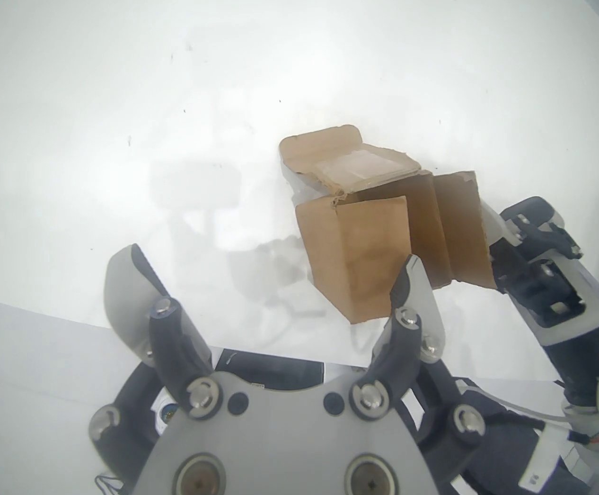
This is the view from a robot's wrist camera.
<question>Depth-wise, point (425, 58) or point (274, 84): which comes first?
[A] point (425, 58)
[B] point (274, 84)</question>
<answer>[B] point (274, 84)</answer>
<question>Not the pixel distance, the real one: how far is point (244, 334) from point (187, 66)?
[A] 9.4 inches
[B] 4.9 inches</question>
<answer>[A] 9.4 inches</answer>
<question>Quick one: how much further out is point (244, 334) than point (446, 399)?
[A] 3.6 inches
[B] 5.6 inches</question>
<answer>[B] 5.6 inches</answer>
<question>If you measured straight from point (425, 58) to point (283, 166) with a ruler, what would you get?
[A] 7.3 inches
[B] 3.9 inches</question>
<answer>[A] 7.3 inches</answer>
